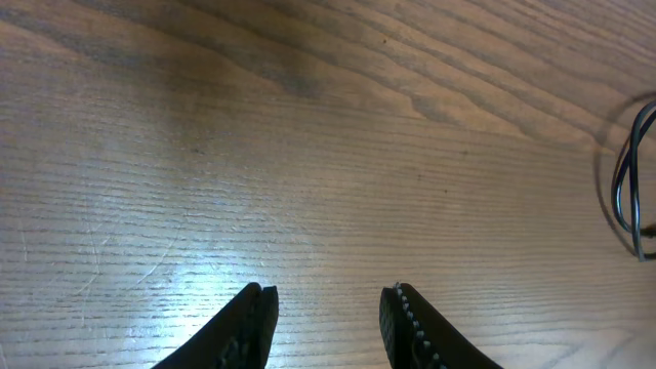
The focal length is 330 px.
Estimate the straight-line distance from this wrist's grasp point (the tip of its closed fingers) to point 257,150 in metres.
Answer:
0.100

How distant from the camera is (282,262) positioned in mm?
189

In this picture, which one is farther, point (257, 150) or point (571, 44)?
point (571, 44)

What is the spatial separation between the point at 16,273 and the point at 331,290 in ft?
0.499

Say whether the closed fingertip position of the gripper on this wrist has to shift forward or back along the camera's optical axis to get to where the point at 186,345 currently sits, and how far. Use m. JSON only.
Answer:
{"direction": "back", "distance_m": 0.036}

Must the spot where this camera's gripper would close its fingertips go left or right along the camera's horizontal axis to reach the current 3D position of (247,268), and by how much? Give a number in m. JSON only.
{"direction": "left", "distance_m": 0.044}

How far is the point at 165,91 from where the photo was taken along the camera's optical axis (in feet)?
0.499

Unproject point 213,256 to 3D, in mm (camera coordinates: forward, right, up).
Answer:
(174, -61, -37)

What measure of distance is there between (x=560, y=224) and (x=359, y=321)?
0.190 metres

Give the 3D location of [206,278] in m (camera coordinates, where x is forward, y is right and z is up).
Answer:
(0.174, -0.065, -0.049)

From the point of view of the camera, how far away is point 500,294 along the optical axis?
262 millimetres

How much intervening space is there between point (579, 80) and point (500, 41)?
8.7 cm

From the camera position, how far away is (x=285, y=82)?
171mm

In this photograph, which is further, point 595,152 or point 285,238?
point 595,152

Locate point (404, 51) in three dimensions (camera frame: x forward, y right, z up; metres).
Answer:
(0.193, 0.043, 0.078)

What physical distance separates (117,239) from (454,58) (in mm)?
212

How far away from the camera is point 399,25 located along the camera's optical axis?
18.9cm

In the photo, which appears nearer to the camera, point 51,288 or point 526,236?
point 51,288

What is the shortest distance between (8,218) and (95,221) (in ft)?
0.101

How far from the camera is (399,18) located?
7.41 inches

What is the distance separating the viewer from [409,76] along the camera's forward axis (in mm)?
197

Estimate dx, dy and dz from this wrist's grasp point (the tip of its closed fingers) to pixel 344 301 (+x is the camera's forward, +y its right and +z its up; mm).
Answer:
(114, 10, -39)

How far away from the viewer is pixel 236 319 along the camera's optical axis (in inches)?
2.73

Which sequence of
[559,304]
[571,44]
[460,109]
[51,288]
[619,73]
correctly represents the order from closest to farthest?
[51,288]
[460,109]
[571,44]
[619,73]
[559,304]

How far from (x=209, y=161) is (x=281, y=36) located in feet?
0.237

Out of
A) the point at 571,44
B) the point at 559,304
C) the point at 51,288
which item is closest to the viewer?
the point at 51,288

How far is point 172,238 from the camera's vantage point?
0.165m
